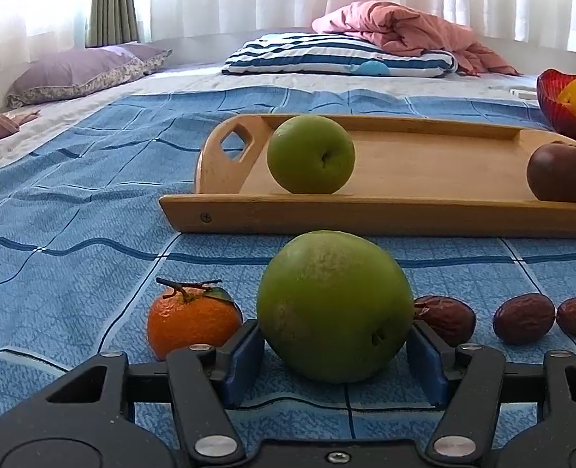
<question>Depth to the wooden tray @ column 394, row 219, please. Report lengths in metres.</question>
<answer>0.244 meters</answer>
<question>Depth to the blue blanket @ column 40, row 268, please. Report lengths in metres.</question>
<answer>0.226 meters</answer>
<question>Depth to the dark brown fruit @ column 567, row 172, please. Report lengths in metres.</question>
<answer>0.235 meters</answer>
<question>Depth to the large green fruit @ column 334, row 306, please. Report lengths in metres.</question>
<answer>0.125 meters</answer>
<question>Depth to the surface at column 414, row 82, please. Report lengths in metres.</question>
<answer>0.949 meters</answer>
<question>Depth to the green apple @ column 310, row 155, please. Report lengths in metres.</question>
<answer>0.260 meters</answer>
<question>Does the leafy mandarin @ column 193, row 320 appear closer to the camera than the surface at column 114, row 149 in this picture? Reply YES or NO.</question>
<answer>YES</answer>
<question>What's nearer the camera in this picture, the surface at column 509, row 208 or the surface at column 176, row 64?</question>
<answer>The surface at column 509, row 208</answer>
